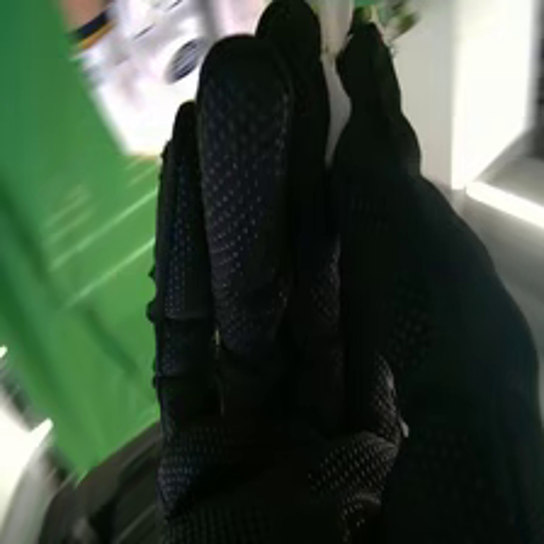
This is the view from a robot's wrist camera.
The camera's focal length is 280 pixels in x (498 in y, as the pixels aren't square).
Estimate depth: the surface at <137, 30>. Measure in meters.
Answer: 0.662 meters
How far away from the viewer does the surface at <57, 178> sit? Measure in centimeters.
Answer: 100.3 centimeters
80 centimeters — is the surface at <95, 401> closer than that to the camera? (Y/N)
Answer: N
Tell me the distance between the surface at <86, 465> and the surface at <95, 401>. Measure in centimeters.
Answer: 21.3 centimeters
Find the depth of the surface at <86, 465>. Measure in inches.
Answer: 51.4 inches
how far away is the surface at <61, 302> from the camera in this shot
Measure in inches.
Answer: 43.5 inches
